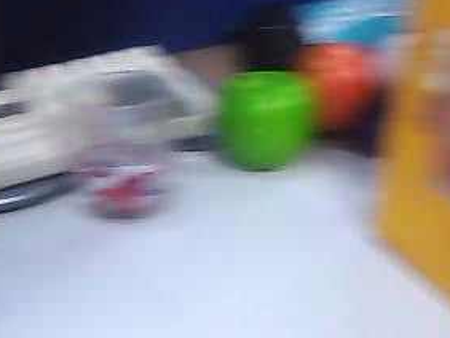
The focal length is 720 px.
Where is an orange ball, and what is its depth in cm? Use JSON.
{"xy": [337, 69], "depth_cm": 60.1}
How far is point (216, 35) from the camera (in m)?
0.799
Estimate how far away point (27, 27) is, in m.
0.684
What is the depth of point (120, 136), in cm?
49.5
